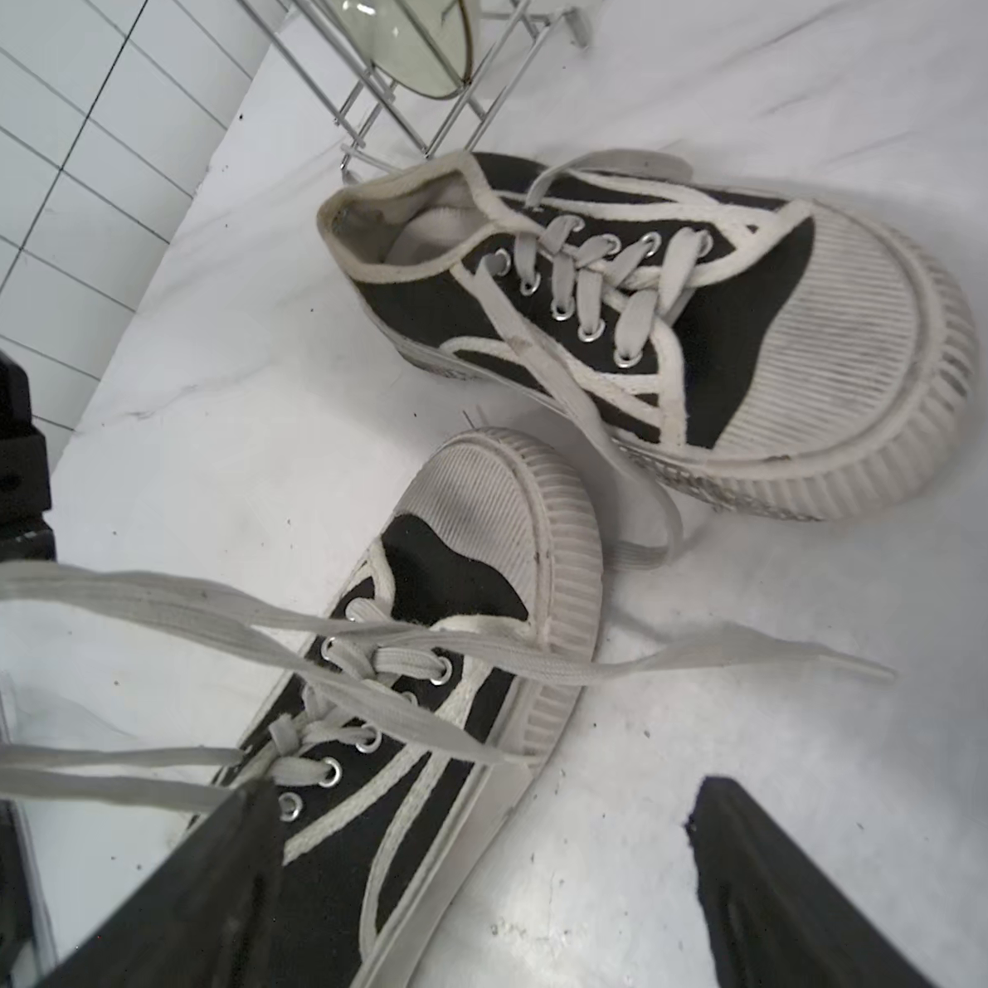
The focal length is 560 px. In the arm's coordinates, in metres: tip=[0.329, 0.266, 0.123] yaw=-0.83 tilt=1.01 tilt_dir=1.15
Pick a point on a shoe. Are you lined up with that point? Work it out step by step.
Shoe: pixel (761, 336)
Spot straight below the gripper: (669, 790)
Error right in the picture ≈ 0.053 m
Error up in the picture ≈ 0.113 m
Picture right, in the arm's axes = (cos(yaw), sin(yaw)) = (cos(-0.83), sin(-0.83)) = (0.675, -0.738)
Picture up, in the arm's axes = (-sin(yaw), cos(yaw)) = (0.738, 0.675)
Move = error right · picture right + error up · picture up = 0.053 · (0.675, -0.738) + 0.113 · (0.738, 0.675) = (0.119, 0.037) m
New position = tip + move = (0.329, 0.266) + (0.119, 0.037) = (0.448, 0.303) m
Distance to move = √(0.119² + 0.037²) = 0.125 m
Lined up (within 0.02 m)? 0.125 ≥ 0.02, so no
